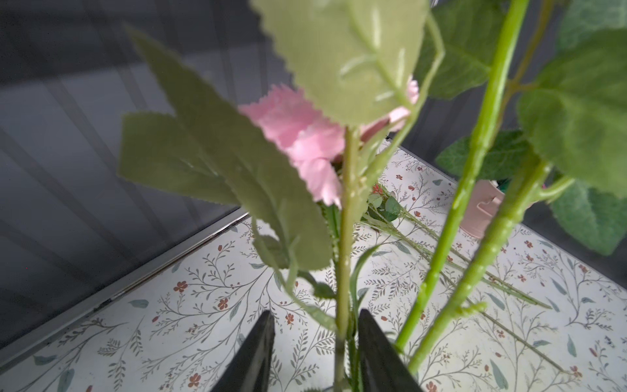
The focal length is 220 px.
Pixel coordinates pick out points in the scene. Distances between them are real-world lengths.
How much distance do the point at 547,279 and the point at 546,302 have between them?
0.050 meters

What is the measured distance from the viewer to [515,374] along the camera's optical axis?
1.049ft

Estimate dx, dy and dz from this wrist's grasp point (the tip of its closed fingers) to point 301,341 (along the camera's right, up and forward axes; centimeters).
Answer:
(-1.7, -15.0, 22.6)

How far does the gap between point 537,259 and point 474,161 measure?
564mm

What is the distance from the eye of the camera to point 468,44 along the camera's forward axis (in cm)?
7.6

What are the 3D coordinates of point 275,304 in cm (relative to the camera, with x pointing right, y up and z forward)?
(-6.0, -16.2, 34.9)

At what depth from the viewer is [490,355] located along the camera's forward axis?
331 millimetres

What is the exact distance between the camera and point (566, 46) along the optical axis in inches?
2.37

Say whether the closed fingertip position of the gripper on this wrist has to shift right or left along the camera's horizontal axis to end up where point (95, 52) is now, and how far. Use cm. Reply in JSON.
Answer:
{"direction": "left", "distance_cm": 20.4}

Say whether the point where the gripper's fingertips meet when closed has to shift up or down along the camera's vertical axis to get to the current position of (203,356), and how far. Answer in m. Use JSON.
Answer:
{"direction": "down", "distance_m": 0.156}

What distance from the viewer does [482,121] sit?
0.227ft

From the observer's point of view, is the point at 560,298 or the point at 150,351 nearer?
the point at 150,351

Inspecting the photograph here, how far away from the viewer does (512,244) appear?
463mm

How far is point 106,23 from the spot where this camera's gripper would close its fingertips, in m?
0.292

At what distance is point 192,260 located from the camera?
38.0 centimetres

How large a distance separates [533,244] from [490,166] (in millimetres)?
571

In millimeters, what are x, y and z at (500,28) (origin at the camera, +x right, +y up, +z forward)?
(59, 49, 68)

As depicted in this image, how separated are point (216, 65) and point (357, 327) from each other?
31.3 cm

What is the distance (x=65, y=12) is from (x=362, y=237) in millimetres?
456

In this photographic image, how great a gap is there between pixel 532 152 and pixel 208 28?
312 millimetres

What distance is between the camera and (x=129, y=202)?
30.2 cm

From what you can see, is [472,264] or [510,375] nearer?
[472,264]

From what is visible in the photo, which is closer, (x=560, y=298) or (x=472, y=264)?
(x=472, y=264)

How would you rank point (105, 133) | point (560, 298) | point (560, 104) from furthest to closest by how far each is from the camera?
point (560, 298)
point (105, 133)
point (560, 104)

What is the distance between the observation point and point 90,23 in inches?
7.59

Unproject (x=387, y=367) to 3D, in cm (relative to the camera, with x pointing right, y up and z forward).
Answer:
(2.1, -4.7, 6.4)

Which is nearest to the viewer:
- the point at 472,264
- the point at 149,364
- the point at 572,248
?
the point at 472,264
